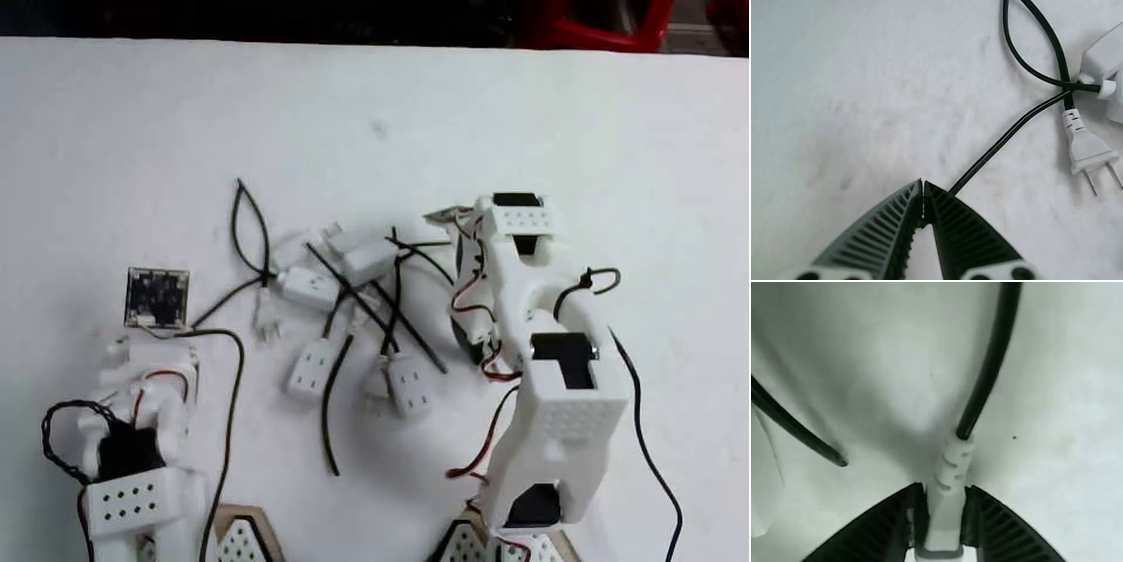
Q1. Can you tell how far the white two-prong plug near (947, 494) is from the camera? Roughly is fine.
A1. About 110 mm

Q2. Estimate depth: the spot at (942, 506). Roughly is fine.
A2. About 112 mm

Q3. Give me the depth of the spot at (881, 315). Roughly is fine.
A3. About 91 mm

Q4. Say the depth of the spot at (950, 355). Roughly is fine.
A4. About 95 mm

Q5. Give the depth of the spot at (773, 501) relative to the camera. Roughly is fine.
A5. About 136 mm

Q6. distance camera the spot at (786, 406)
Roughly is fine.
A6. About 118 mm

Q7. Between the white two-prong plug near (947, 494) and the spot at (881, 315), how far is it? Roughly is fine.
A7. About 50 mm

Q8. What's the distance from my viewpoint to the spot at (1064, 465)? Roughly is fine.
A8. About 111 mm

